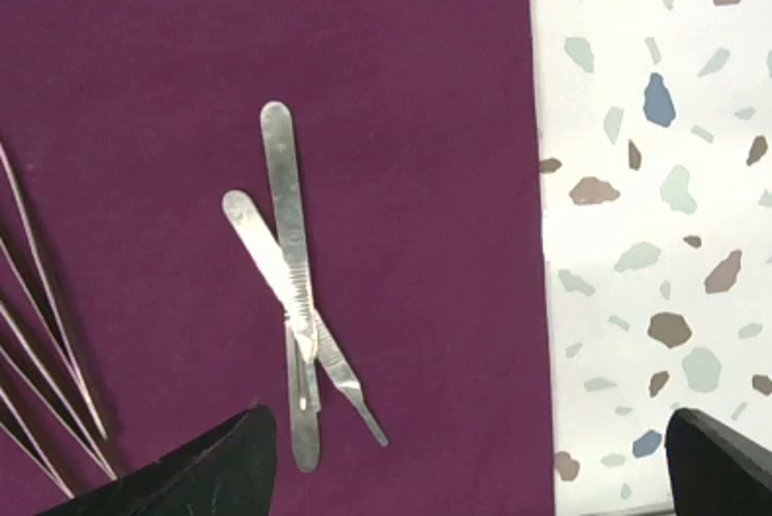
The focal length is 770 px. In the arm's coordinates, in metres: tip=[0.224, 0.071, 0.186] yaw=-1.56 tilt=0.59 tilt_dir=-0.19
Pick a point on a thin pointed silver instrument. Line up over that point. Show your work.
Thin pointed silver instrument: pixel (24, 446)
Where the gripper would land: (418, 255)
Offset right in the image ~ -0.165 m
Offset up in the image ~ -0.075 m
Image right, in the arm's axes = (cos(yaw), sin(yaw)) = (cos(-1.56), sin(-1.56)) = (0.011, -1.000)
Image up, in the arm's axes = (-sin(yaw), cos(yaw)) = (1.000, 0.011)
Move = offset right * image right + offset up * image up = -0.165 * (0.011, -1.000) + (-0.075) * (1.000, 0.011) = (-0.077, 0.164) m
New position = tip + move = (0.224, 0.071) + (-0.077, 0.164) = (0.147, 0.235) m
Length of the move = sqrt((-0.077)**2 + 0.164**2) = 0.181 m
Lined up already (within 0.02 m)? 0.181 >= 0.02, so no
